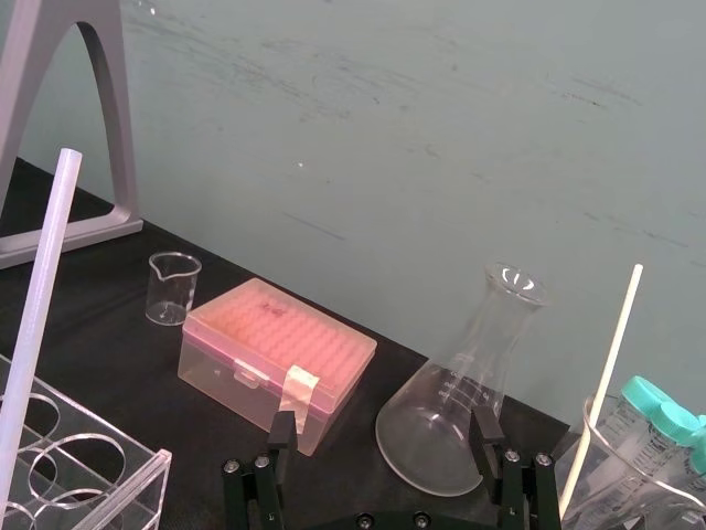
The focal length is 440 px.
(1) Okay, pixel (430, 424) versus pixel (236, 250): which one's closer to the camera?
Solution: Going with pixel (430, 424).
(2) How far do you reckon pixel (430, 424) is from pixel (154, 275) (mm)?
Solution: I get 229 millimeters.
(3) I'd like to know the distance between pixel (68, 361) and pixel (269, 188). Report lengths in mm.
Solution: That's roughly 478 millimeters.
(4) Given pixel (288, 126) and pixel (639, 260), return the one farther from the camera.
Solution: Pixel (288, 126).
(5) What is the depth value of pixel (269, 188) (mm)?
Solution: Estimated at 720 millimeters.
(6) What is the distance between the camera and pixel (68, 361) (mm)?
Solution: Roughly 288 millimeters.
